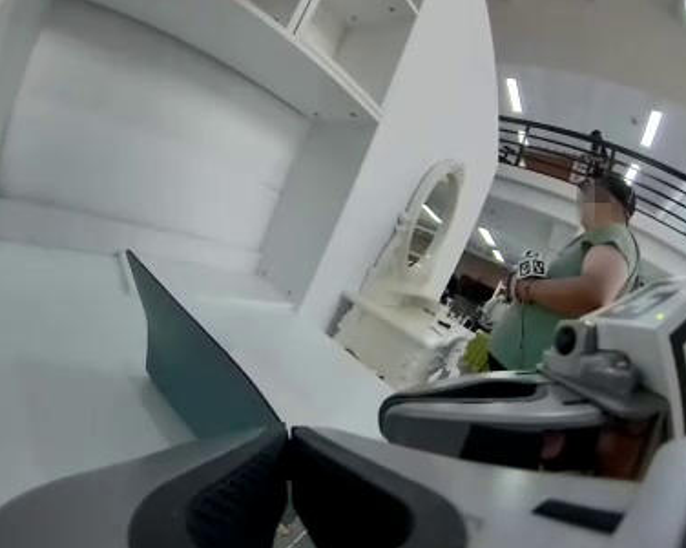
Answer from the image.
(1) Work out how far the mirrored dresser is from the camera's viewpoint. Tell me briefly.
Solution: The mirrored dresser sits about 71.1 inches away.
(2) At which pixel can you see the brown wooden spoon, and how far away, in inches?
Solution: There isn't a brown wooden spoon in this view.
